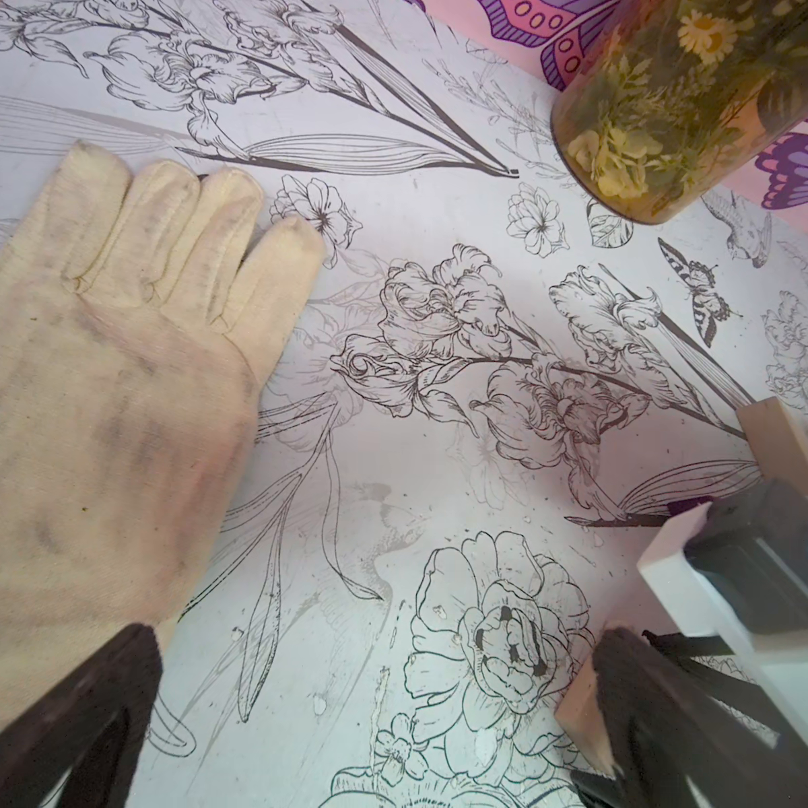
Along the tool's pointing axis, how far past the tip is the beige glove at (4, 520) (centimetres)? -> 7.2 centimetres
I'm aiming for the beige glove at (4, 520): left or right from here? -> Left
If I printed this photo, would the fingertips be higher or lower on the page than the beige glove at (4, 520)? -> Lower
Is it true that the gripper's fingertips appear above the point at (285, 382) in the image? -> No
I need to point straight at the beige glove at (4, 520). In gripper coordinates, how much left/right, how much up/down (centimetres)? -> Left by 14.3 centimetres and down by 2.9 centimetres
